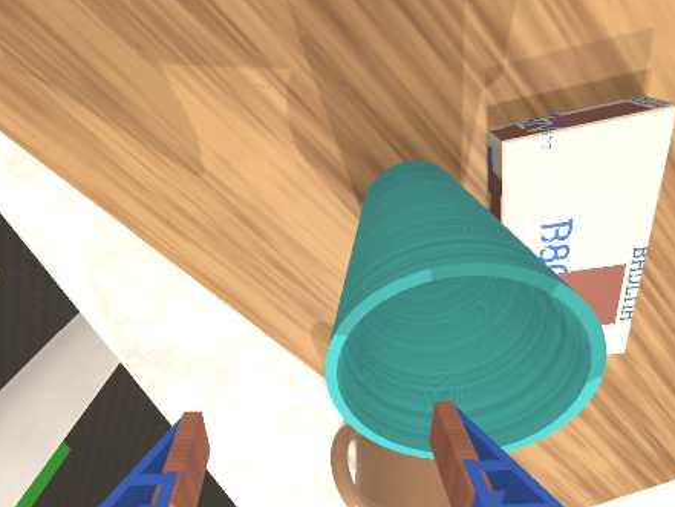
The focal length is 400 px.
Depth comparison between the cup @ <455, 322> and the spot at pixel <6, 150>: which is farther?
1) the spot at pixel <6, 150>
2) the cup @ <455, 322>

1

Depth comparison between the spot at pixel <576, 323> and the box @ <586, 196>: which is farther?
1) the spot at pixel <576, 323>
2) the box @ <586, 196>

2

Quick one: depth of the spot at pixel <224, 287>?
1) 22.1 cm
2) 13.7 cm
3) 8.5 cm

1

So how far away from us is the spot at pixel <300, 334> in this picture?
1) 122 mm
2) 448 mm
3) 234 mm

3

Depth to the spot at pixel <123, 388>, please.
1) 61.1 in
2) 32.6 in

1

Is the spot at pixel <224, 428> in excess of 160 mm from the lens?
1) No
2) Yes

2

